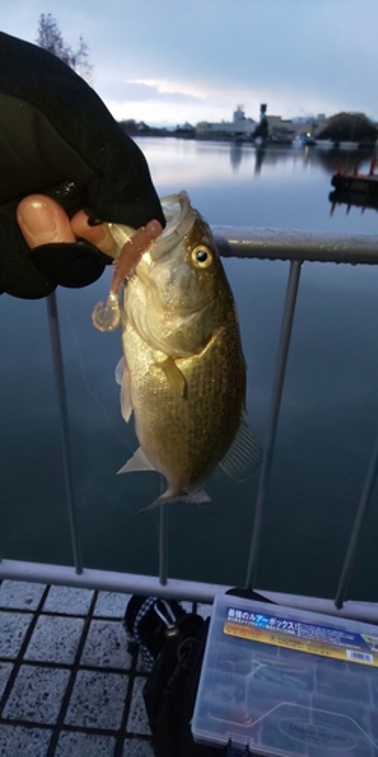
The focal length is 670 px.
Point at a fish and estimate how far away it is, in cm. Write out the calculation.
Location: (185, 362)
Edge pixels: (170, 196), (194, 501)
Span in the image = √((194 - 170)² + (501 - 196)²) = 306 px
Physical span ≈ 15.2 cm
Distance = focal length · physical span / span in the image = 670 · 15.2 / 306 = 33.3 cm
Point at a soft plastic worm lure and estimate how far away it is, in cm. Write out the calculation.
Location: (123, 273)
Edge pixels: (99, 330), (150, 221)
Span in the image = √((150 - 99)² + (330 - 221)²) = 120 px
Physical span ≈ 5.6 cm
Distance = focal length · physical span / span in the image = 670 · 5.6 / 120 = 31.3 cm
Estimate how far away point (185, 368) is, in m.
0.334
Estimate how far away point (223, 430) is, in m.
0.355
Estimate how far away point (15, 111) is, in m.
0.297
